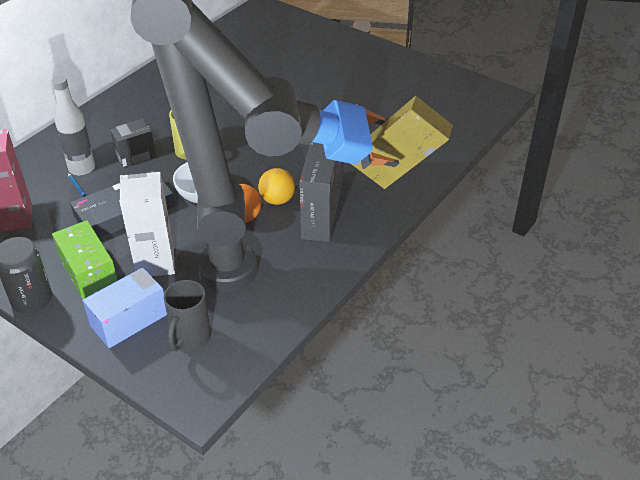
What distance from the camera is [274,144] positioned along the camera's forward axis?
1325 mm

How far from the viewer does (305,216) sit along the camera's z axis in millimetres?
1686

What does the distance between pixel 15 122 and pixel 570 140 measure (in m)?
2.25

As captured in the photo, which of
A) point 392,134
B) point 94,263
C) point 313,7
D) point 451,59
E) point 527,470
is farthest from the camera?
point 451,59

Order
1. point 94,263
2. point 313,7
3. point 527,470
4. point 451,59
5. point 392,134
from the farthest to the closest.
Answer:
point 451,59 → point 313,7 → point 527,470 → point 94,263 → point 392,134

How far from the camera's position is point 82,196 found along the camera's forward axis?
182.7cm

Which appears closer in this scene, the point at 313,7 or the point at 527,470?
the point at 527,470

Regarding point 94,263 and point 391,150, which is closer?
point 391,150

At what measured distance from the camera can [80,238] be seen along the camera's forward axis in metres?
1.64

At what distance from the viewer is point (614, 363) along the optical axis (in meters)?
2.62

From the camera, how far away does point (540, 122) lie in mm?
2687

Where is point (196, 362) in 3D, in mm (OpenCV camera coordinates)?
(-220, 218, 1508)

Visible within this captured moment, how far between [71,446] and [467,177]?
5.703ft

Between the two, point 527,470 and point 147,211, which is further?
point 527,470

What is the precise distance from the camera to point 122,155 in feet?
6.15

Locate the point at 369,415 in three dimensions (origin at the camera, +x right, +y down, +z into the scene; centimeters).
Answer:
(14.5, 51.4, 248.3)

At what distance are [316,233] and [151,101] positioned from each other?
2.102ft

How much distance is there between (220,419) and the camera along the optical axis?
4.665 ft

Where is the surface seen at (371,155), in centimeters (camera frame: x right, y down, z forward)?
(8.6, -14.1, 141.6)

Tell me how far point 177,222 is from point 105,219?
14.7 centimetres

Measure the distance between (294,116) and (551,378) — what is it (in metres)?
1.60

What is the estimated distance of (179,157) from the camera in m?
1.93

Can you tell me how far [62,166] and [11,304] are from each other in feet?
1.41
